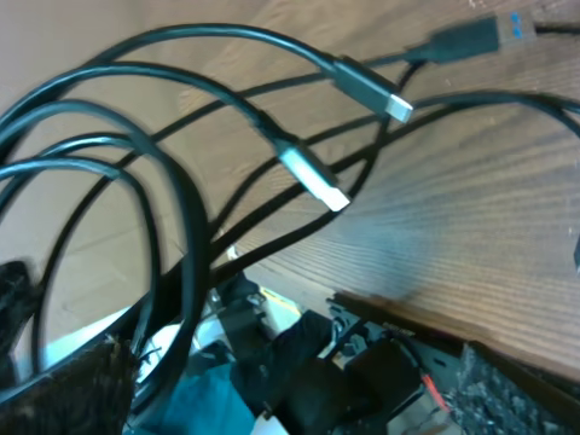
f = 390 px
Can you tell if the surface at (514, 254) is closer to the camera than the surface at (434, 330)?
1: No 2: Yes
2
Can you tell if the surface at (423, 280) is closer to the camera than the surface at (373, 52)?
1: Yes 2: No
2
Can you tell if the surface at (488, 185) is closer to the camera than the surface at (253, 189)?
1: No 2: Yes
2
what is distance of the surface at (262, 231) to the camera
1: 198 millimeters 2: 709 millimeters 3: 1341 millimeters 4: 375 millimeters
2
